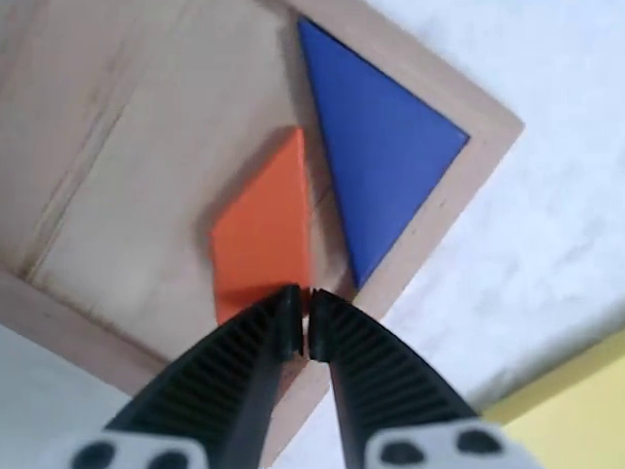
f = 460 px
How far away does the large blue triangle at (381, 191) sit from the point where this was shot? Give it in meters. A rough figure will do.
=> 0.12 meters
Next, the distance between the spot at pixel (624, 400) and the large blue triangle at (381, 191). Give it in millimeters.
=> 93 millimeters
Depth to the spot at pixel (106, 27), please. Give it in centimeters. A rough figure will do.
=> 11 centimeters
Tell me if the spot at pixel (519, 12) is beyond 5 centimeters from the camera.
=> Yes
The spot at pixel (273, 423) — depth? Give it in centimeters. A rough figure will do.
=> 13 centimeters
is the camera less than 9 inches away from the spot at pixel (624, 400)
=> Yes
